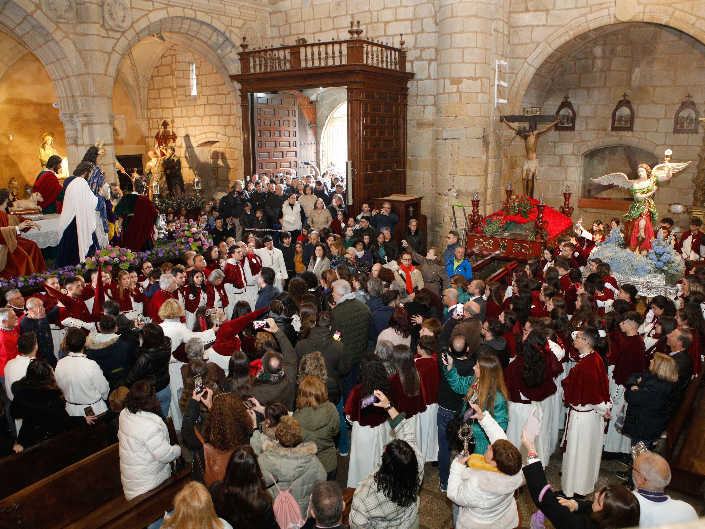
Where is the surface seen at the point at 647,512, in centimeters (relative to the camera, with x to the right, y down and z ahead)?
(154, 129, 281)

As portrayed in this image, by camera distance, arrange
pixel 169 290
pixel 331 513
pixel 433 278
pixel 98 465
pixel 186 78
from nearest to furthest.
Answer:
1. pixel 331 513
2. pixel 98 465
3. pixel 169 290
4. pixel 433 278
5. pixel 186 78

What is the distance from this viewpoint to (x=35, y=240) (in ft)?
24.8

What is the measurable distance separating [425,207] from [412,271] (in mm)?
6107

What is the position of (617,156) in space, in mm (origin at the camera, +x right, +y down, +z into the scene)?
(6773, -2771, 13802)

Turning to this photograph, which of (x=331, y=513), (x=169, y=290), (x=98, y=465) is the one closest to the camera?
(x=331, y=513)

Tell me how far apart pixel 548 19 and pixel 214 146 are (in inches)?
365

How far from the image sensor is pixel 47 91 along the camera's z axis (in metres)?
15.2

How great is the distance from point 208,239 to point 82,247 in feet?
6.94

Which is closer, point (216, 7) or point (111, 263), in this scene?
point (111, 263)

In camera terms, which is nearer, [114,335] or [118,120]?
[114,335]

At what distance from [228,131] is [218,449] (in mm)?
12682

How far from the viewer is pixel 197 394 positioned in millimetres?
3971

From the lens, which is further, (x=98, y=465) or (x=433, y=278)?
(x=433, y=278)

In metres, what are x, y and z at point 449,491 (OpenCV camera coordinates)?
(0.56, 1.32, 3.15)

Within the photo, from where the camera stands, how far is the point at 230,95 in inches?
584

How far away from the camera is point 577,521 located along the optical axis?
2712 millimetres

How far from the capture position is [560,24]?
11359mm

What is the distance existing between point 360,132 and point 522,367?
8185 mm

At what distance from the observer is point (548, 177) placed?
1433cm

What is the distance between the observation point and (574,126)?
45.1ft

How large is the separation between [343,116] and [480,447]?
1713 cm

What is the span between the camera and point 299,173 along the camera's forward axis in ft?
54.6
